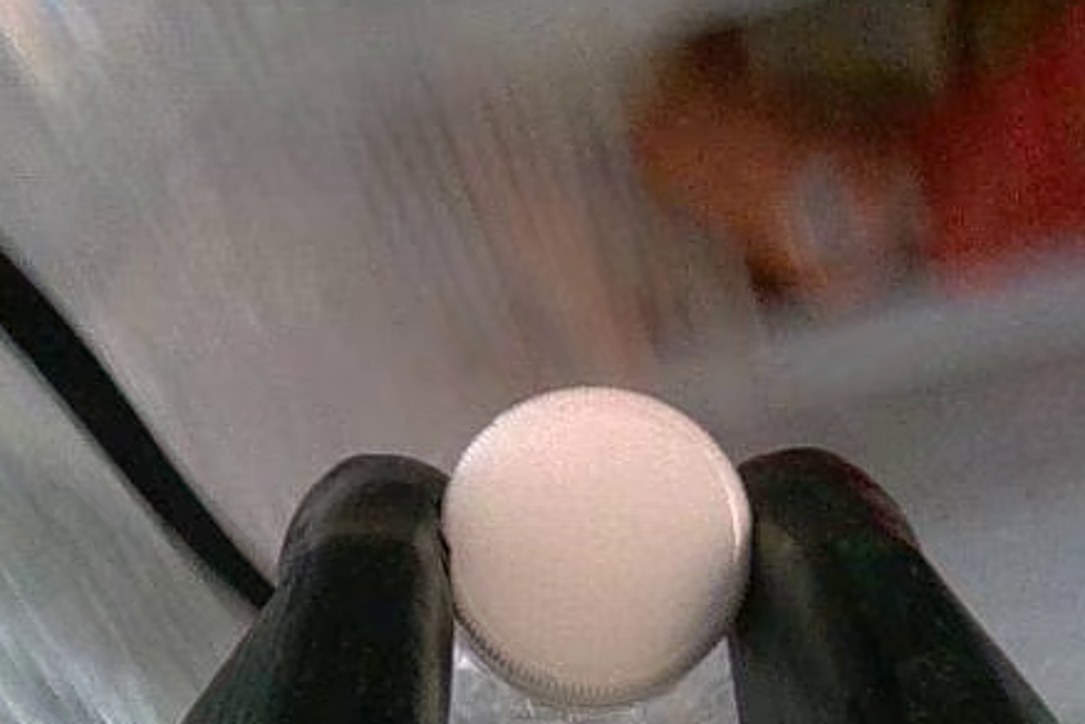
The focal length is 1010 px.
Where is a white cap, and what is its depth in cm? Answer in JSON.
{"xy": [595, 507], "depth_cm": 9.1}
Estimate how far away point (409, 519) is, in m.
0.087
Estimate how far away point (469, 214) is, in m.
0.273
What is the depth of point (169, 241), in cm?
19.1
